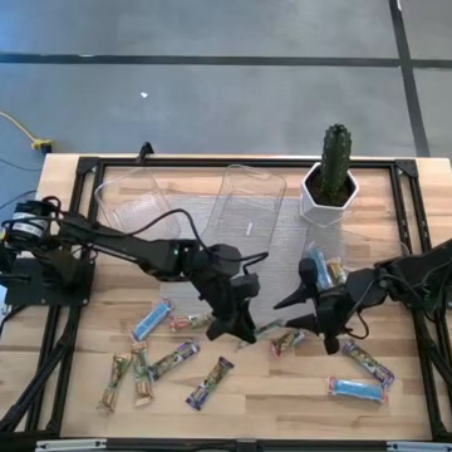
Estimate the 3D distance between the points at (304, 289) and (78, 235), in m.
0.423
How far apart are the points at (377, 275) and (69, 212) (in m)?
0.536
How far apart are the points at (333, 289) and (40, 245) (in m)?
0.535
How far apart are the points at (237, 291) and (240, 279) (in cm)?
3.4
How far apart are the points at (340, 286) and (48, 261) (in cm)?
59.2
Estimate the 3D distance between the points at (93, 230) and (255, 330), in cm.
38.1
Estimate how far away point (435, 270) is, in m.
0.720
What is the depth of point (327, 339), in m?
0.775
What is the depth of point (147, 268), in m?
0.745
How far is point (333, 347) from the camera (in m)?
0.776
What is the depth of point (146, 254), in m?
0.733
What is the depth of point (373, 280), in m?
0.685
